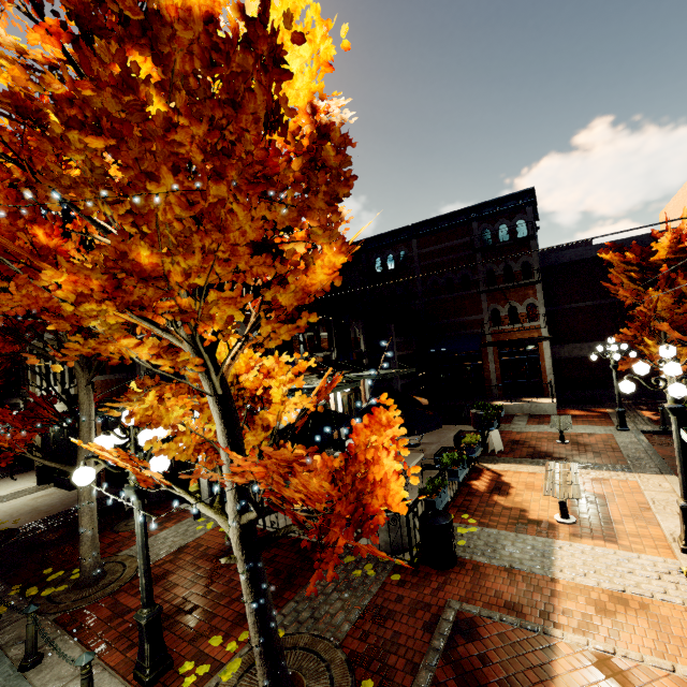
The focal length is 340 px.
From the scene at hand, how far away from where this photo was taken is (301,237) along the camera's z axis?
455cm

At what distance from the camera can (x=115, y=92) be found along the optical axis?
6.20ft

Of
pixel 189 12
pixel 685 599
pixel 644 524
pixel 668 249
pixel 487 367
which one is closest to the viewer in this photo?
pixel 189 12

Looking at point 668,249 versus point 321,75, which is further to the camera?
point 668,249

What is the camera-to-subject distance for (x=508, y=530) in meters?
7.45

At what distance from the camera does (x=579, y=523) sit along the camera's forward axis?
7469 mm

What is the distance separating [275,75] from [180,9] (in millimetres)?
626

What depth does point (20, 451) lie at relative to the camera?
6.69 metres

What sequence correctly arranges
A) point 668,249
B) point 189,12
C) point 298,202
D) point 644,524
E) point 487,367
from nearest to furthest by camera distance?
point 189,12 → point 298,202 → point 644,524 → point 668,249 → point 487,367

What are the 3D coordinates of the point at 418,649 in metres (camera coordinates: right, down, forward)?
(1.04, 4.25, 4.77)

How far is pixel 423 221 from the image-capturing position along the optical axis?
22.9 metres

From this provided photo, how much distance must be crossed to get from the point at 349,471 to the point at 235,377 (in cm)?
246

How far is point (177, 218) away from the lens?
7.95ft

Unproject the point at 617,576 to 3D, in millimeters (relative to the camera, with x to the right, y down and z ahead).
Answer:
(4560, 3882, 5711)

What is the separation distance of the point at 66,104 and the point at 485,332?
21.8 metres

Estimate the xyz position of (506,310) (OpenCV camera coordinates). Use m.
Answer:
(9.85, -1.98, 20.80)

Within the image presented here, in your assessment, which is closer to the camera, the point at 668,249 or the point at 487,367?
the point at 668,249

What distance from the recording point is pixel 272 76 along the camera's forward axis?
238 centimetres

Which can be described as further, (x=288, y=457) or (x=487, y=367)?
(x=487, y=367)

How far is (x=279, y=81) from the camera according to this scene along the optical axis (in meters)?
2.43

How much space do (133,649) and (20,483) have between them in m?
14.9

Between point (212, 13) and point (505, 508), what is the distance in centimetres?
1002

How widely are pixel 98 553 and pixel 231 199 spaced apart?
8.46 meters
